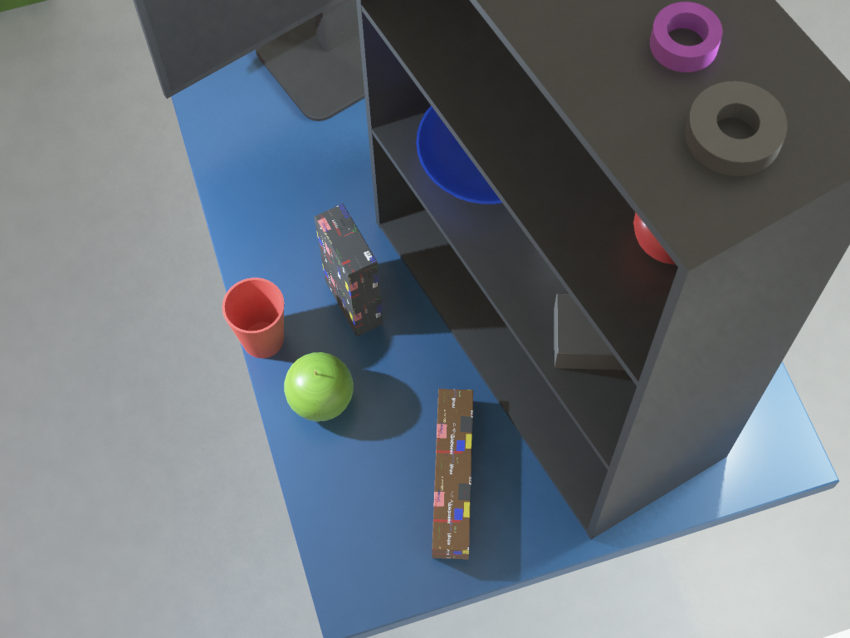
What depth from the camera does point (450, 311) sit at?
166.7 centimetres

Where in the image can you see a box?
(452,474)

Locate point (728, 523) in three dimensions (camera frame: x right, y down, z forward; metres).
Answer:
(0.581, 0.392, 2.502)

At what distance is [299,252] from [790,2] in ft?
5.874

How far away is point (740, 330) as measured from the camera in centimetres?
114.4

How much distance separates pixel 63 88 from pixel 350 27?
52.68 inches

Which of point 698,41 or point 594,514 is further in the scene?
point 594,514

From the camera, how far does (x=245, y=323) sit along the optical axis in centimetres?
165.3

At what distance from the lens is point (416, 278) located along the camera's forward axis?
1691 mm

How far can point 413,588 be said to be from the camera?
4.997 feet

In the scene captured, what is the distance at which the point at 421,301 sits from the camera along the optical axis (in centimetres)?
168.6

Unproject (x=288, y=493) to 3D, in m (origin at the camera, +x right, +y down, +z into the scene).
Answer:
(-0.165, 0.211, 1.575)

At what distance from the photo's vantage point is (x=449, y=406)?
1.583 m

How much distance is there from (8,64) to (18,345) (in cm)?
71.7

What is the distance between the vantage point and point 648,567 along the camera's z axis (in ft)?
8.093

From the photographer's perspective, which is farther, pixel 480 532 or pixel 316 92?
pixel 316 92

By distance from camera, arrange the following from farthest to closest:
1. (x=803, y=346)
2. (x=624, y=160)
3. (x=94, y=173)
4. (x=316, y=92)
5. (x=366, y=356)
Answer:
(x=94, y=173) → (x=803, y=346) → (x=316, y=92) → (x=366, y=356) → (x=624, y=160)

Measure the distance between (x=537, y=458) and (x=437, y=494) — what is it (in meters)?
0.137
